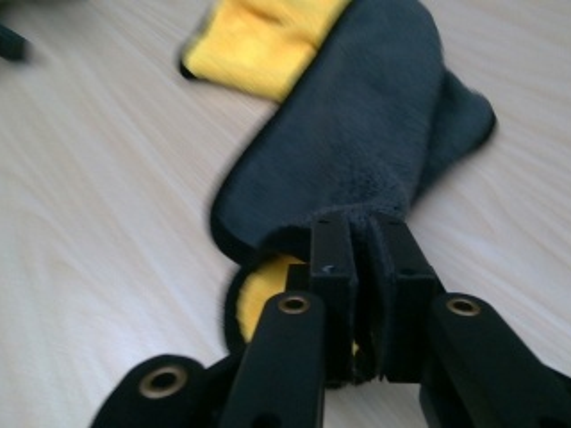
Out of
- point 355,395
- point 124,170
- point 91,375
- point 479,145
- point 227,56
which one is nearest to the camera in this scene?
point 355,395

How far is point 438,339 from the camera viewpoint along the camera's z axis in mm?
63

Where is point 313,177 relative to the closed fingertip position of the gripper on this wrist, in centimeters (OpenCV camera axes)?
(-0.4, -2.7, 8.7)

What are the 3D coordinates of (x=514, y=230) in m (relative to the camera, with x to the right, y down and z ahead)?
(0.114, 0.008, 0.183)

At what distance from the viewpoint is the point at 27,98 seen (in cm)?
29.0

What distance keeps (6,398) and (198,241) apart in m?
0.10

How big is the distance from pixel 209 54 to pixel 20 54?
0.520 ft

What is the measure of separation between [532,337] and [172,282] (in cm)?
16.6

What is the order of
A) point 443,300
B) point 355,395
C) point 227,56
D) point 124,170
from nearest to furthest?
point 443,300 < point 355,395 < point 124,170 < point 227,56

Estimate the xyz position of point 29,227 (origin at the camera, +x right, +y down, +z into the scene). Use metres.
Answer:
(-0.141, 0.007, 0.224)

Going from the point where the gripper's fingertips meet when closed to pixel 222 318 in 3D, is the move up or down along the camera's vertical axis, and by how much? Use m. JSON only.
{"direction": "down", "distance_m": 0.039}

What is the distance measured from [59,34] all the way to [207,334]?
29.5 cm

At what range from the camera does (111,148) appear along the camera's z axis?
250mm

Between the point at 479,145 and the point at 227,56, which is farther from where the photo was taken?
the point at 227,56

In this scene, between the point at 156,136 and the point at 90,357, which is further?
the point at 156,136

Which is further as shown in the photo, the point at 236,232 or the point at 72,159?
the point at 72,159

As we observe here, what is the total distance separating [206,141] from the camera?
0.800 feet

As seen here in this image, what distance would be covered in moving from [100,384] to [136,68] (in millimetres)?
220

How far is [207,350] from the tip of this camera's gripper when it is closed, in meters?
0.10

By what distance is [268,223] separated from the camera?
0.20 meters

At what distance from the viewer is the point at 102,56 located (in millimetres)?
308

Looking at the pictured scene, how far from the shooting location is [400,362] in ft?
0.24

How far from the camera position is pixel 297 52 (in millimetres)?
265

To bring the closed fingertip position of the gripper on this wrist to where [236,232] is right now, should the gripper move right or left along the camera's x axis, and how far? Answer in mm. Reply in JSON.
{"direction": "left", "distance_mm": 43}

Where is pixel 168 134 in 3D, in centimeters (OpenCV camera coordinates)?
(-7.3, -5.0, 25.1)

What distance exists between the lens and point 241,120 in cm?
25.0

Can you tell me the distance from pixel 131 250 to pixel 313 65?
155 mm
